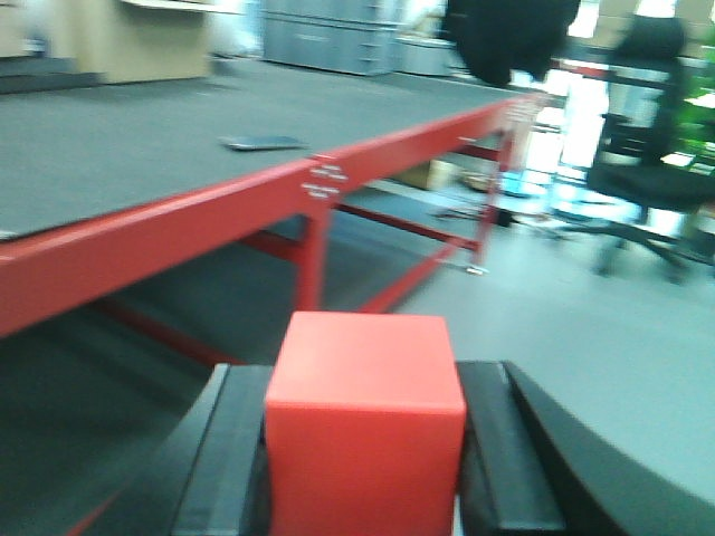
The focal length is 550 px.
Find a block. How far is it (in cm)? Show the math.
Pixel: (365, 414)
Opposite edges: (265, 423), (464, 423)
Size in pixels = 464 − 265 = 199 px
Actual size ≈ 3.3 cm
Distance = focal length × actual size ÷ size in pixels = 550 × 3.3 ÷ 199 = 9.1 cm
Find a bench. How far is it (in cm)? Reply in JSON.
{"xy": [135, 239], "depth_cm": 78.3}
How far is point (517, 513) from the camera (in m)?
0.077
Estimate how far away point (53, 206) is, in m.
0.748
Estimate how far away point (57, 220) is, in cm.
69.1
